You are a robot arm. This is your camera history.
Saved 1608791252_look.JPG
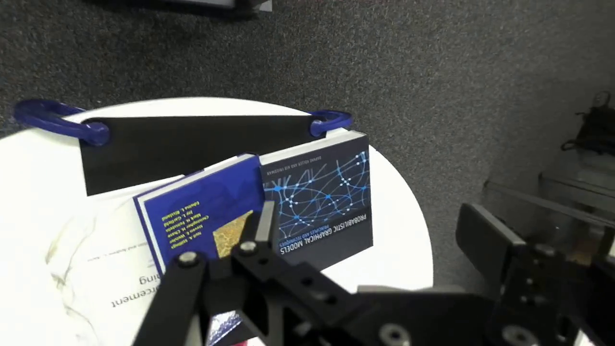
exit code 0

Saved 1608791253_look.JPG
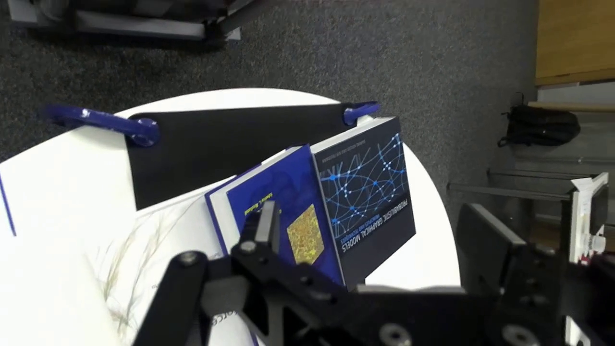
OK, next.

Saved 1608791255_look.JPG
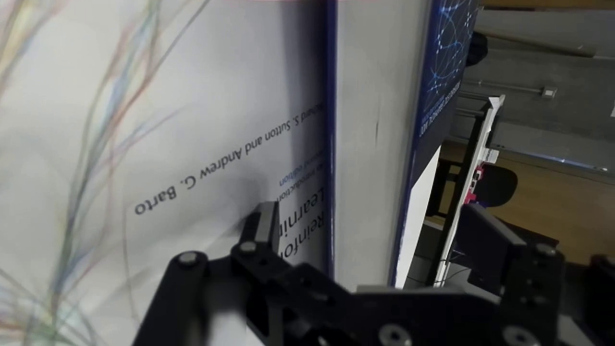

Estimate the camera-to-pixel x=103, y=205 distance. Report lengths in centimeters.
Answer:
The camera is 9 centimeters from pixel x=103, y=205.
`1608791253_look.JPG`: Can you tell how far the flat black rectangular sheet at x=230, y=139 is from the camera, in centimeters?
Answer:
Somewhere near 43 centimeters.
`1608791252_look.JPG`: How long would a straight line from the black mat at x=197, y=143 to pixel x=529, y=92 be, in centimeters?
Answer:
I'd say 235 centimeters.
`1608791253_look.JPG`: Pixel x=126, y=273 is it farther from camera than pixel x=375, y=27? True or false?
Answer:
false
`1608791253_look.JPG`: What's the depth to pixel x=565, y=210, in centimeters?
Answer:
181 centimeters, roughly.
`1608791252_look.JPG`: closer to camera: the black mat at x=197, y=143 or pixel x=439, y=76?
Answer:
The black mat at x=197, y=143.
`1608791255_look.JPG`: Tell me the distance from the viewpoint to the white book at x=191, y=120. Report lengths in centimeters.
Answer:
The camera is 11 centimeters from the white book at x=191, y=120.
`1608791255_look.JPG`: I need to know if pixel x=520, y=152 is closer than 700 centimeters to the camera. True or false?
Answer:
true
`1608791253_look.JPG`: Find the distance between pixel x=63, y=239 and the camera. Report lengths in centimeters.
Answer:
The depth is 32 centimeters.
